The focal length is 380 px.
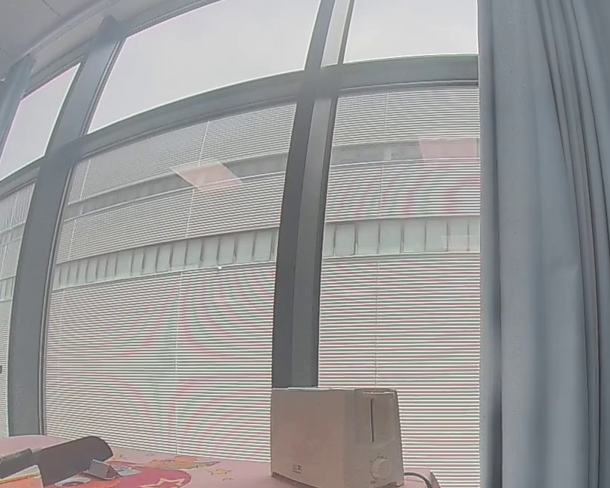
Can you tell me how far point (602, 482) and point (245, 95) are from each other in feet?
5.730

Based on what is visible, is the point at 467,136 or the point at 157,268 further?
the point at 157,268

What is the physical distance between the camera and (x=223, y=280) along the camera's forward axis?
4.615 ft

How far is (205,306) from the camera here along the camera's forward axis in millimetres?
1407

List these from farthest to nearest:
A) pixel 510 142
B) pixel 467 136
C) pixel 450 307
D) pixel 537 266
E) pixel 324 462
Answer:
pixel 467 136 → pixel 450 307 → pixel 510 142 → pixel 537 266 → pixel 324 462

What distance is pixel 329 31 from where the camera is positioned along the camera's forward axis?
1.492 m

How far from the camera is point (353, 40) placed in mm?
1551

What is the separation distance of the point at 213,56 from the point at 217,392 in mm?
1462

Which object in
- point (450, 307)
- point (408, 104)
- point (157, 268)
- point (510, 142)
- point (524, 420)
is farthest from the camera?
point (157, 268)

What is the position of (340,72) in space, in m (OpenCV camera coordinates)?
(0.096, -0.630, 1.453)

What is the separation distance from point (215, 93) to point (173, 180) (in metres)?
0.377

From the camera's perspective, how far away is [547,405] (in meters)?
0.630

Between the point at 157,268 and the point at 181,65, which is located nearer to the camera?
the point at 157,268

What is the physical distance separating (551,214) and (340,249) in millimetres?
641

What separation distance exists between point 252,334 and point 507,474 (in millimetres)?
898

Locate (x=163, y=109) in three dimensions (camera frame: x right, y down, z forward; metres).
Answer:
(-0.631, -0.592, 1.783)

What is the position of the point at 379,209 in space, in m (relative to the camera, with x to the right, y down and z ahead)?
(0.223, -0.109, 1.217)

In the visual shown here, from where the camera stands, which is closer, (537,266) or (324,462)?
(324,462)

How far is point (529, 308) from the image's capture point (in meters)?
0.710

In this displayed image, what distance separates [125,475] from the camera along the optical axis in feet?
2.114

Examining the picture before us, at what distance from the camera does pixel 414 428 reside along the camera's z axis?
955 millimetres

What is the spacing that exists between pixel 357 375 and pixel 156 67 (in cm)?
185.9

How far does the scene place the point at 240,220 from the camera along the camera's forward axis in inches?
57.28
